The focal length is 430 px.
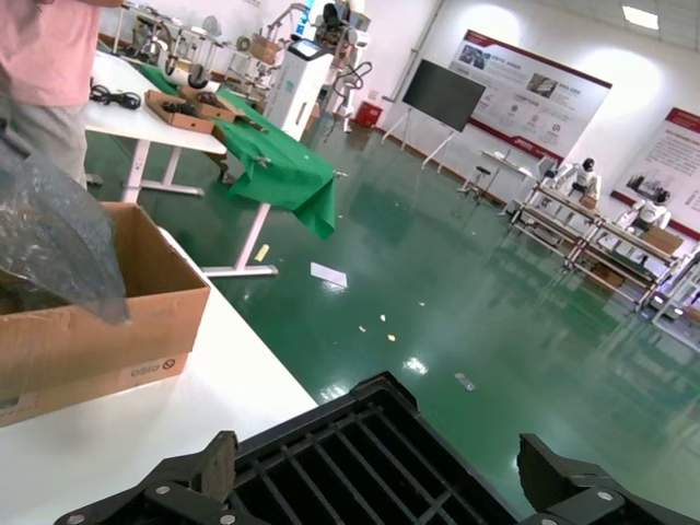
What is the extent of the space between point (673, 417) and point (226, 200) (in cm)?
373.2

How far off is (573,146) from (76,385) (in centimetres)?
675.1

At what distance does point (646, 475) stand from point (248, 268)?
2.51 m

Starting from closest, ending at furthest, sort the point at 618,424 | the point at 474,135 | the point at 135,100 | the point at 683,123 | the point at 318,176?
the point at 135,100 < the point at 318,176 < the point at 618,424 < the point at 683,123 < the point at 474,135

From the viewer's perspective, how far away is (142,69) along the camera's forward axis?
227.1cm

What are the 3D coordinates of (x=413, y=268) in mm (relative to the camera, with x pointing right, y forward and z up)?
(515, 3594, -28)

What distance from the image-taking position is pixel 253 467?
0.44 m

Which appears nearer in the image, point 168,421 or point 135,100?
point 168,421

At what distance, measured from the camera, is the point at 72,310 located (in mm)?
460

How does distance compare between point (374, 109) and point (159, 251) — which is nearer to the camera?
point (159, 251)

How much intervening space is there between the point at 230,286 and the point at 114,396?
1689 mm

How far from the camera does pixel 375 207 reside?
4648mm

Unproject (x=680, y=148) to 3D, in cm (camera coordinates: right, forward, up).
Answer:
(413.2, 532.6, 147.2)

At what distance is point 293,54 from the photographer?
3.16 m

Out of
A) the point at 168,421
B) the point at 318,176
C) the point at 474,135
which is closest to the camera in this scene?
the point at 168,421

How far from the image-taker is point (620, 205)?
5.78m

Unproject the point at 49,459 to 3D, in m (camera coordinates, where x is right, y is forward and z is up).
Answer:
(-0.340, 0.476, -0.219)

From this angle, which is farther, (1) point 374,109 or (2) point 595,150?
(1) point 374,109

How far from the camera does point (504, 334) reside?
3217 mm

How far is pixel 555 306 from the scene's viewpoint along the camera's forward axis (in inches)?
170.37

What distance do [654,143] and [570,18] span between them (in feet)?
7.18

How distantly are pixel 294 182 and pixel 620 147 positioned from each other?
18.045 feet

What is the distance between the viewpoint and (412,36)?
7.21 m
